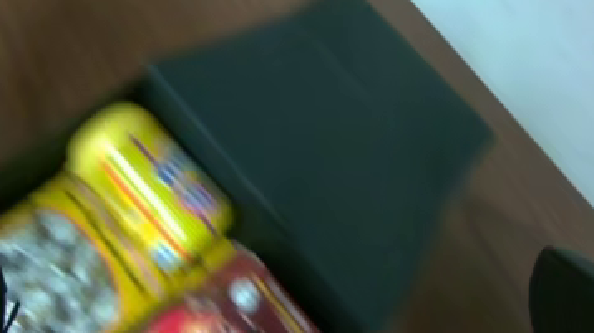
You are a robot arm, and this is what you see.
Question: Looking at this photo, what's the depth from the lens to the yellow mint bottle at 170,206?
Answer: ~29.7 centimeters

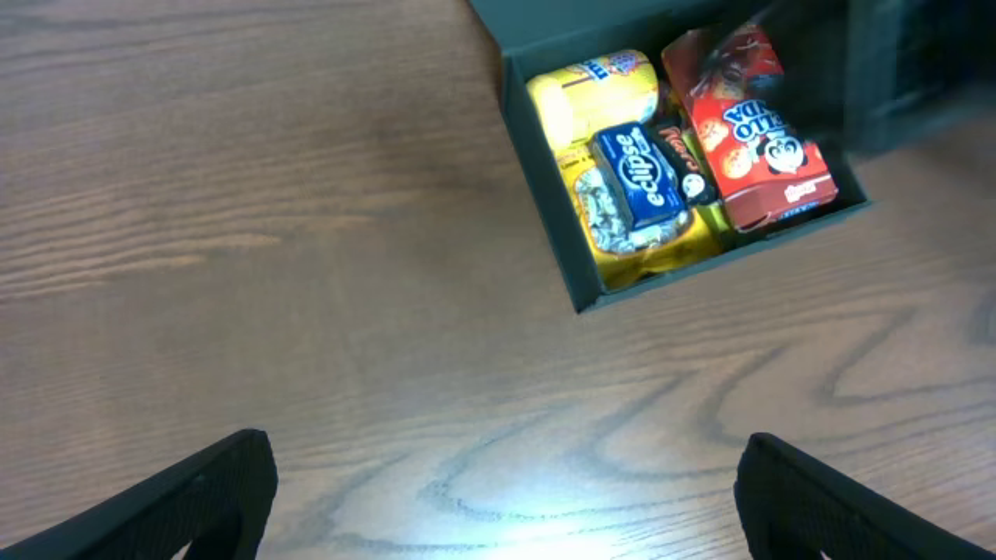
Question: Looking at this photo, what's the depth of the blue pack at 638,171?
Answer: ~35.8 centimeters

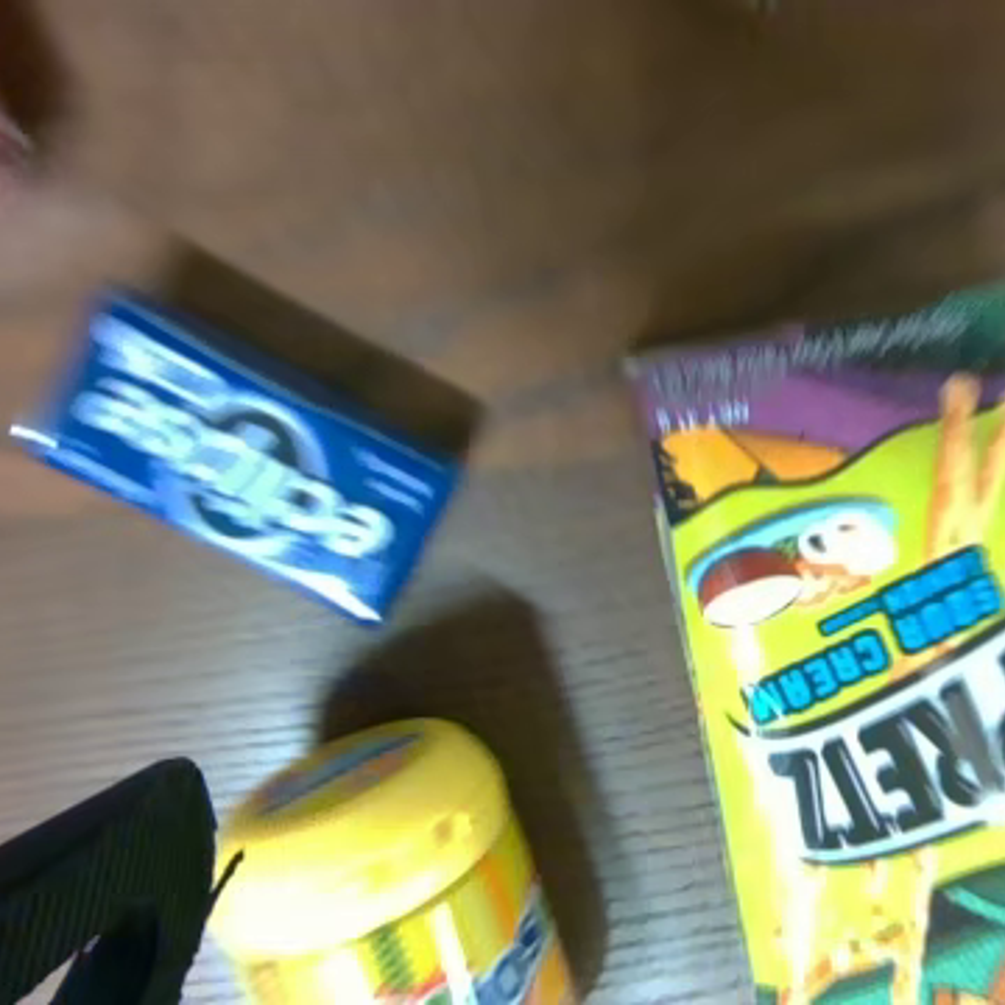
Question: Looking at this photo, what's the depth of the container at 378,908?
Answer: ~15.8 centimeters

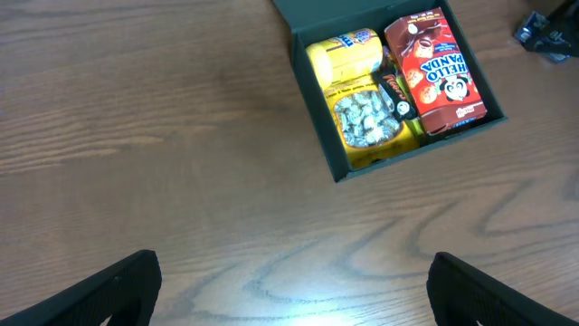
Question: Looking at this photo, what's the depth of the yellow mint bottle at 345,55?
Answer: ~35.3 centimeters

